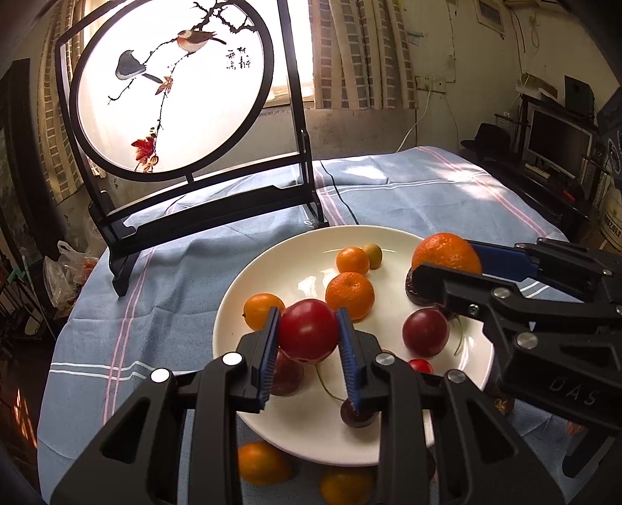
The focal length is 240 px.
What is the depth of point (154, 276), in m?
0.301
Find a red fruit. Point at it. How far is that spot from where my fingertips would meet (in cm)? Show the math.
Where the fingertips would meet: at (307, 317), depth: about 13.1 cm
Red fruit: at (308, 329), depth: about 9.9 cm
Ahead = object depth - fingertip depth = 9.9 - 13.1 = -3.2 cm
Right of the fingertips: about 0.0 cm
Down from the fingertips: about -0.3 cm
Straight-line distance = sqrt(ahead^2 + right^2 + down^2) = sqrt((-3.2)^2 + 0.0^2 + (-0.3)^2) = 3.2 cm
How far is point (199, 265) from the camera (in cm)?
31.5
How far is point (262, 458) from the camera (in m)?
0.114
